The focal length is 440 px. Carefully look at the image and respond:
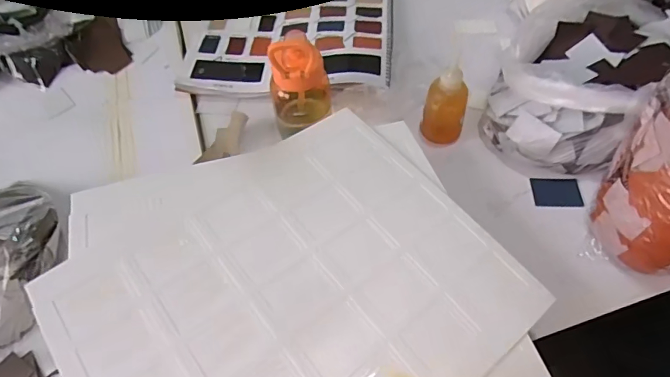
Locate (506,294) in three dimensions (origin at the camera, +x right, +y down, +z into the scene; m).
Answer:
(0.183, 0.114, 0.467)

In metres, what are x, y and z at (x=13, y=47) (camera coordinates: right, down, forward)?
(-0.565, -0.248, 0.768)

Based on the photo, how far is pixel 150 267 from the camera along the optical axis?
452 mm

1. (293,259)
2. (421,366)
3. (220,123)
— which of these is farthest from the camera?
(220,123)

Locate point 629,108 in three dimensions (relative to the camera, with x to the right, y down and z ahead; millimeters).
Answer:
(367, -100, 544)

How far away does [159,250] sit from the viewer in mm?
463

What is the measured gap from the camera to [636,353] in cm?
99.7

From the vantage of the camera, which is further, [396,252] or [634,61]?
[634,61]

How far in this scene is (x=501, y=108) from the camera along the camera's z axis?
2.138 feet

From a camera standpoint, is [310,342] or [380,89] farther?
[380,89]

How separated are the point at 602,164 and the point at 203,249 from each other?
1.815 feet

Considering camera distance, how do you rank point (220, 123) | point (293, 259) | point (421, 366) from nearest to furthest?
point (421, 366), point (293, 259), point (220, 123)

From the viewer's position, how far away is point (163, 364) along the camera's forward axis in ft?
1.320

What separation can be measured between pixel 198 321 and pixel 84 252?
0.505ft

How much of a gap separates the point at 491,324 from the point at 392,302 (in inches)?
4.12

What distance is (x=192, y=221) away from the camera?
0.487 meters

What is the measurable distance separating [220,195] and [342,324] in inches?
8.16

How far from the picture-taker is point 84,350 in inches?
16.01

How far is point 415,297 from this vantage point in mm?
444

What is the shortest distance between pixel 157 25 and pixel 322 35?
334 millimetres

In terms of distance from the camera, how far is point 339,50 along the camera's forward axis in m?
0.749

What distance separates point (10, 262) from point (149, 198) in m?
0.177

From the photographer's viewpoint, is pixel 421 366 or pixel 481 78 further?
pixel 481 78
